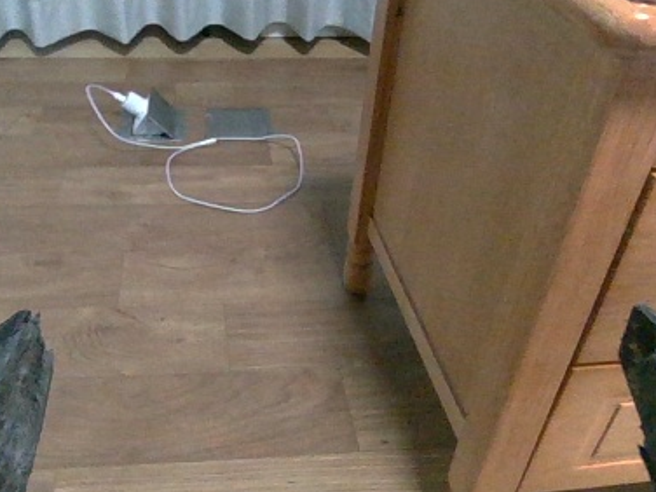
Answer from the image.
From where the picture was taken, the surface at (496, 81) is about 486 millimeters away.
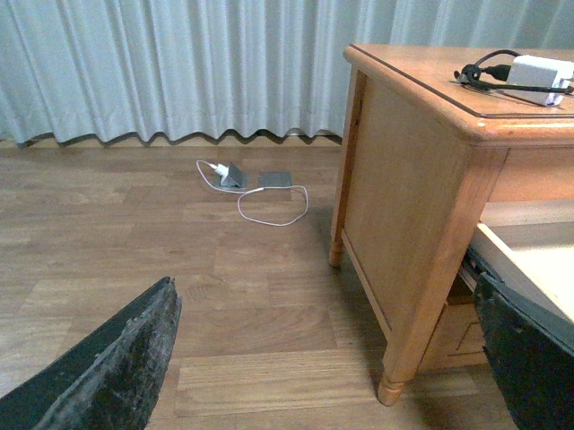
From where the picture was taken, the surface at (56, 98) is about 1453 millimeters away.
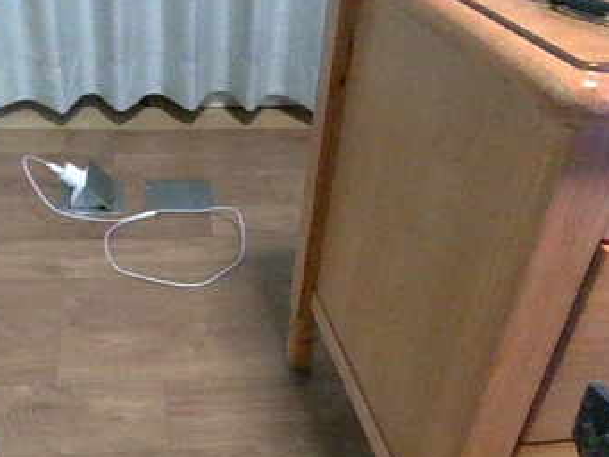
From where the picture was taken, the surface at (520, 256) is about 407 millimeters away.
